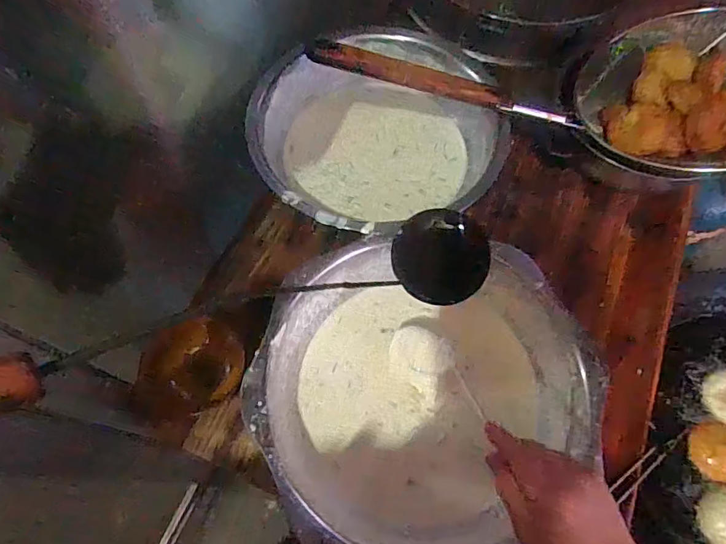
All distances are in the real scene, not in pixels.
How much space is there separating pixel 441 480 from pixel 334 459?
119 millimetres

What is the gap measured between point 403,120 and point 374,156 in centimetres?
8.1

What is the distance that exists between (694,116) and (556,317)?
0.325 metres

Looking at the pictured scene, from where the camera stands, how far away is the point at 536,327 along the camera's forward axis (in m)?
0.554

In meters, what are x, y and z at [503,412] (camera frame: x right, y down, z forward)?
(0.163, 0.163, 0.557)

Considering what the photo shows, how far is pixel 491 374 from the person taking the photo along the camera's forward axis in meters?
0.572

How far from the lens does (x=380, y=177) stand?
693 millimetres

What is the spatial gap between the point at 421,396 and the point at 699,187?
2.728 feet

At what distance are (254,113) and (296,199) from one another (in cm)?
15.7

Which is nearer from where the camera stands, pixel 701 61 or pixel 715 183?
pixel 701 61

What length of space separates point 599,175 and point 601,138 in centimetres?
5.1

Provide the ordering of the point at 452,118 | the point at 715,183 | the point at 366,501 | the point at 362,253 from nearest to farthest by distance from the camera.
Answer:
the point at 366,501 < the point at 362,253 < the point at 452,118 < the point at 715,183

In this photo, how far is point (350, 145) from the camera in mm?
708

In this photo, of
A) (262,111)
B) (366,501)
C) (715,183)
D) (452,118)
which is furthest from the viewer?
(715,183)

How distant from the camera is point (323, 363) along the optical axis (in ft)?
1.856

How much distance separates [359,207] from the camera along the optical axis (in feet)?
2.187

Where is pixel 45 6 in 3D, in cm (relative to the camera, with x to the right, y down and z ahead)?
(-29.3, -24.5, 44.3)

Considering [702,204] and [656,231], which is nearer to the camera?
[656,231]

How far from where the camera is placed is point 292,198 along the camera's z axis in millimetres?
574

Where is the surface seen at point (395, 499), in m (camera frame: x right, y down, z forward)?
(0.034, 0.242, 0.512)

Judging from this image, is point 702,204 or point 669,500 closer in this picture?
point 669,500

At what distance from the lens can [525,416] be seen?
545mm

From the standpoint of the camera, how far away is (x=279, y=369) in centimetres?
51.6
